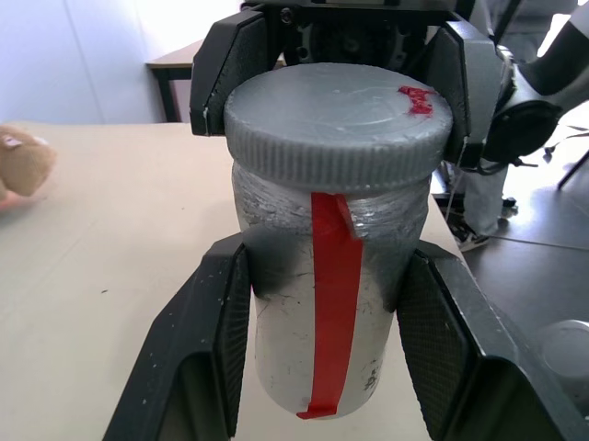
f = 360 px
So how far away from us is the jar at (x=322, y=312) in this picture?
~8.1 centimeters
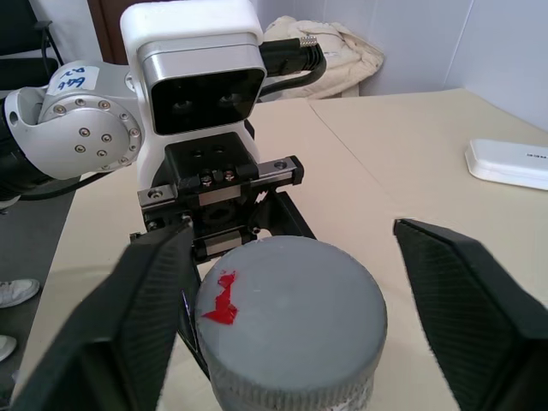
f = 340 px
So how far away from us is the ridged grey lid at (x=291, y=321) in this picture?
~8.3 centimeters
